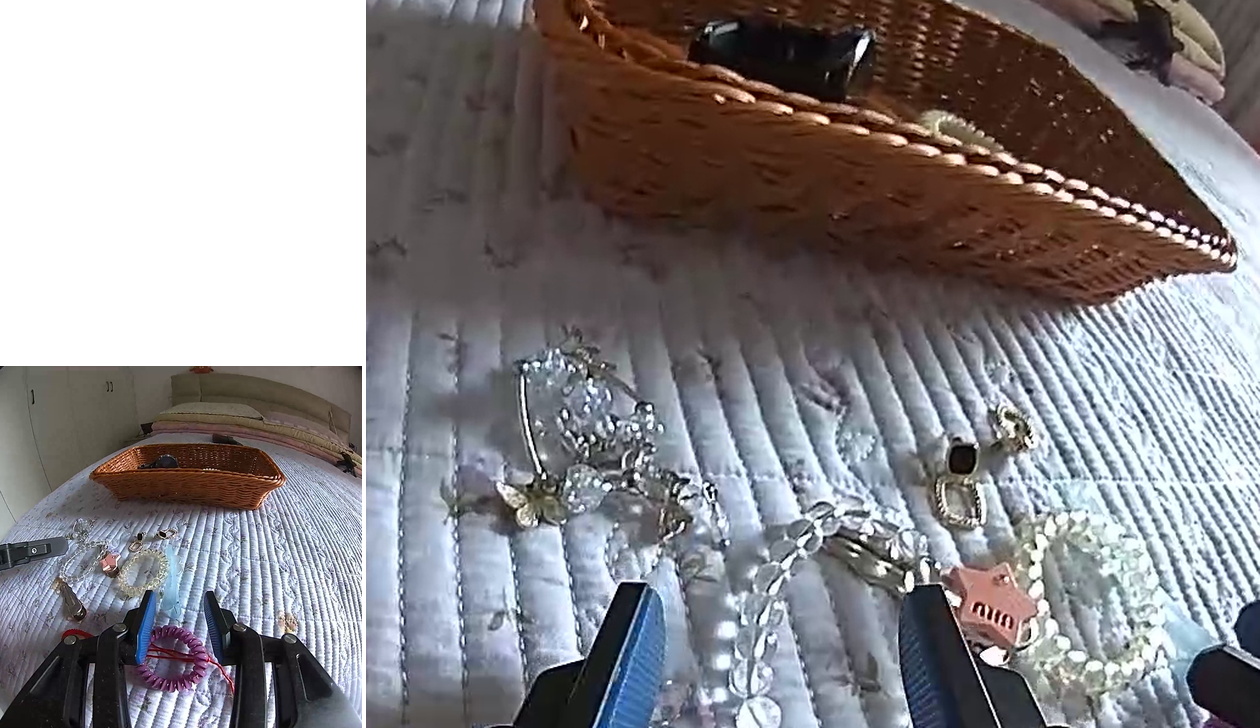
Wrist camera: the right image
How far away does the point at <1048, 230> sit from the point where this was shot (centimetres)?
25 cm.
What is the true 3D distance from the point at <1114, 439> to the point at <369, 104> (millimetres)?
279 mm.
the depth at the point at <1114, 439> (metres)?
0.25 m.
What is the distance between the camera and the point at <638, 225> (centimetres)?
22 cm.
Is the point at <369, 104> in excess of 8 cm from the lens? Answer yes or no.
Yes.
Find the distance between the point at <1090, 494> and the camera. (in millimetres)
226 mm.
